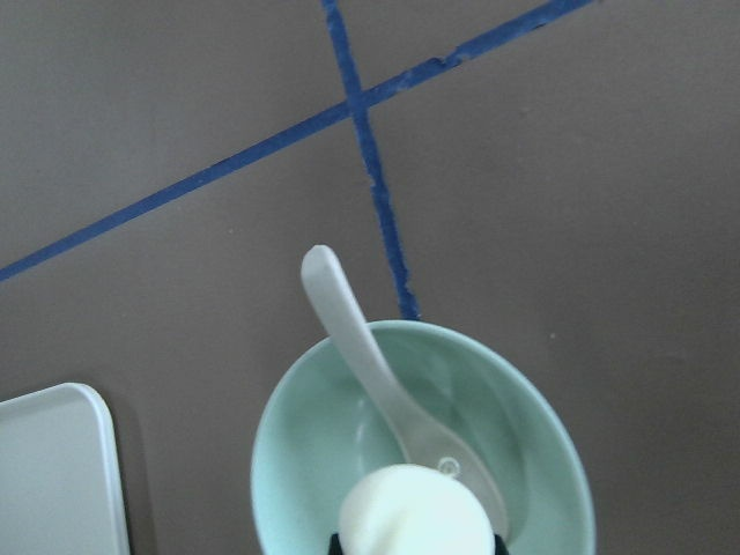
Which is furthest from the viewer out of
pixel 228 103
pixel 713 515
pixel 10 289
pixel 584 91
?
pixel 10 289

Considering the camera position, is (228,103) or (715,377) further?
(228,103)

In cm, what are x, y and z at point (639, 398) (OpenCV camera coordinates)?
(11.1, 5.1, 22.1)

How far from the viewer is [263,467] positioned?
23.3 centimetres

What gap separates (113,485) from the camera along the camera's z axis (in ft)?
1.122

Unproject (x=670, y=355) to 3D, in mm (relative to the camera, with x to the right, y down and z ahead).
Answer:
(122, 33, 218)

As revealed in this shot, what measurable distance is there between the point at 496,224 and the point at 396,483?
0.133 m

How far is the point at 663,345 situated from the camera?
0.718 feet

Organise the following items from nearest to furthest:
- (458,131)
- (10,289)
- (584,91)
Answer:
(584,91) < (458,131) < (10,289)

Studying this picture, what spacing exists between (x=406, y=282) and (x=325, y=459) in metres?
0.093

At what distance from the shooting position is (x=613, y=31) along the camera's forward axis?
0.775 feet

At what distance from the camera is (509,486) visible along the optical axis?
230mm

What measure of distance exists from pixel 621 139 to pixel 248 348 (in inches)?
8.68

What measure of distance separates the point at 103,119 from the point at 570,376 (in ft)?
1.148

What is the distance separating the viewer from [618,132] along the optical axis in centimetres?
23.2

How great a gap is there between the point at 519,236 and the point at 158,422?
0.805 ft

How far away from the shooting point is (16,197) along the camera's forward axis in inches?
16.47

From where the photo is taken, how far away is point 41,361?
1.278 feet

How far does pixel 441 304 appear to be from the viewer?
0.856ft

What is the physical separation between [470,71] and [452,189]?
0.193 ft

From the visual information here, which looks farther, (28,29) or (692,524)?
(28,29)

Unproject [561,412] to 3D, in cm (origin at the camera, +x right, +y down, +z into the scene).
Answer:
(8.3, 6.0, 23.4)

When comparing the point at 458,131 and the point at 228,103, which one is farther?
the point at 228,103
